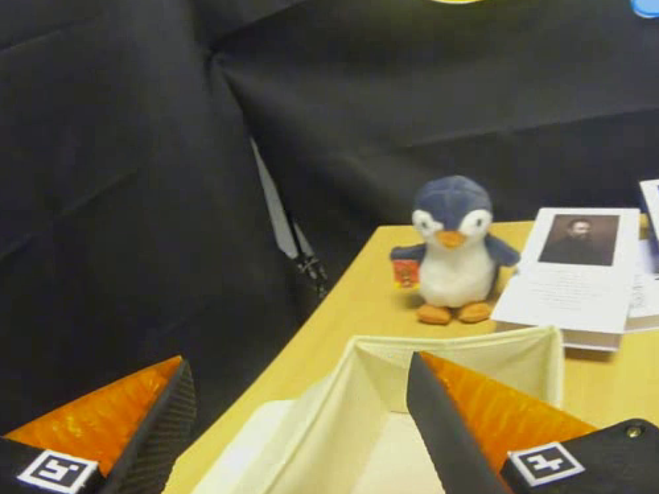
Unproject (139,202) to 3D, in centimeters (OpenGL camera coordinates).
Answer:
(-37.7, 9.4, -80.0)

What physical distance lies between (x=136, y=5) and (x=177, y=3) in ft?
0.373

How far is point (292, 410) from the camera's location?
572 mm

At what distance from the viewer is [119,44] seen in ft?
2.234

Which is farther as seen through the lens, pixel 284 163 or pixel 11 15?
pixel 284 163

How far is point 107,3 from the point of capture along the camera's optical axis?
63.2 cm

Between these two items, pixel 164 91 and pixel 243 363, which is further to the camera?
pixel 243 363

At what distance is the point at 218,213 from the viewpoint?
0.973 m

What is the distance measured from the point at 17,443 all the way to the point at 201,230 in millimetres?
901

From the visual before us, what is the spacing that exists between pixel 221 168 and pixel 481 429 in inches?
37.22

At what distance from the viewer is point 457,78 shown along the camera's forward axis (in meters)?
0.741

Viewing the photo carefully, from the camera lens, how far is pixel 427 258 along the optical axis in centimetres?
61.1

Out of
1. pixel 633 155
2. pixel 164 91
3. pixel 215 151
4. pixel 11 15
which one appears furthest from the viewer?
pixel 215 151

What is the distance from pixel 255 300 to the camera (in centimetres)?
108.3

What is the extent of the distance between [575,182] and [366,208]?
0.498 m

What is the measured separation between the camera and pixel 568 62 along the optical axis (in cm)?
61.6

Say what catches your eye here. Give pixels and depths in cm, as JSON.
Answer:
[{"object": "cream storage box", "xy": [365, 469], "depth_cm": 41.9}, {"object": "plush penguin", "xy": [454, 247], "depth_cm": 54.9}]

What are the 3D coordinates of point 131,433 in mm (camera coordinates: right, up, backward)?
(-48, -56, -93)
